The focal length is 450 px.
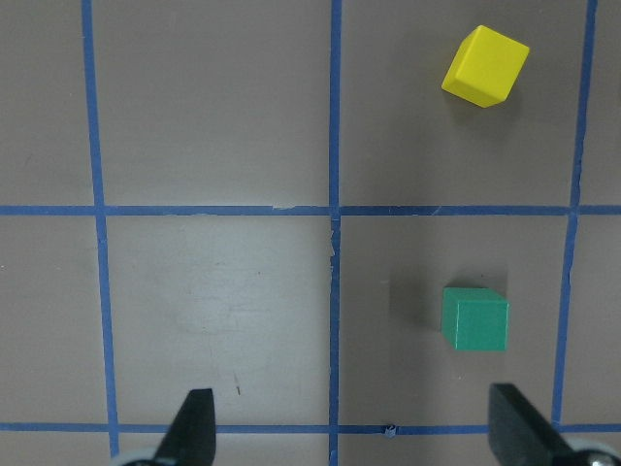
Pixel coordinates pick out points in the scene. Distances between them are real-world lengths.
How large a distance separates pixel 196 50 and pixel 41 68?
0.15m

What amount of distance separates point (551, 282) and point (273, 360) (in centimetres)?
30.2

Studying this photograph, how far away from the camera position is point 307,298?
18.52 inches

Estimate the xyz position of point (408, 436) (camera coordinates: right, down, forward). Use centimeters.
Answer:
(10.3, 22.0, 49.0)

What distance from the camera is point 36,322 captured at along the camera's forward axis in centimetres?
47.7

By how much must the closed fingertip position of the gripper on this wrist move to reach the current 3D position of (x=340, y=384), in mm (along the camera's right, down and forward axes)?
(16, 104, 323)

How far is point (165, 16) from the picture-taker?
1.418 feet

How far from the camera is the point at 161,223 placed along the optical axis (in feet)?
1.51

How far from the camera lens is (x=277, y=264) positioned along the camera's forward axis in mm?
466

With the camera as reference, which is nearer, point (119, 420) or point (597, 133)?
point (597, 133)

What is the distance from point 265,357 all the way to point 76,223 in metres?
0.24

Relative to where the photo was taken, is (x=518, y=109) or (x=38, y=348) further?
(x=38, y=348)

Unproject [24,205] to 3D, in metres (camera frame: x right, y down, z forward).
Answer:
(-0.295, -0.030, 0.459)

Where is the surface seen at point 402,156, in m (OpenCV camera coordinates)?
(0.089, -0.078, 0.449)

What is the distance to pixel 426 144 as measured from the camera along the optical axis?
1.467ft

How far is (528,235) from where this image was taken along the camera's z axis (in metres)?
0.46

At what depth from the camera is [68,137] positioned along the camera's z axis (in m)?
0.45

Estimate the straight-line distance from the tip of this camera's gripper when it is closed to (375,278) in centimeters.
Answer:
31.1

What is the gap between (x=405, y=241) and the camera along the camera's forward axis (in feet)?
1.51

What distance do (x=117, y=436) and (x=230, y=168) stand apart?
0.32 m

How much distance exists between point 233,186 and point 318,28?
0.571ft

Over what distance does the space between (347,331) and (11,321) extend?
1.174ft

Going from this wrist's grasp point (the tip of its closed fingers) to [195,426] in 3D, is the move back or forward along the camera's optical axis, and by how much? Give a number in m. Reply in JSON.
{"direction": "back", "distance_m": 0.036}

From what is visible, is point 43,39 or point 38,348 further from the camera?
point 38,348

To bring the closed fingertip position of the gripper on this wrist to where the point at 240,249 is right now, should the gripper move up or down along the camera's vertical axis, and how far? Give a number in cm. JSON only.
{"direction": "up", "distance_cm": 4.3}
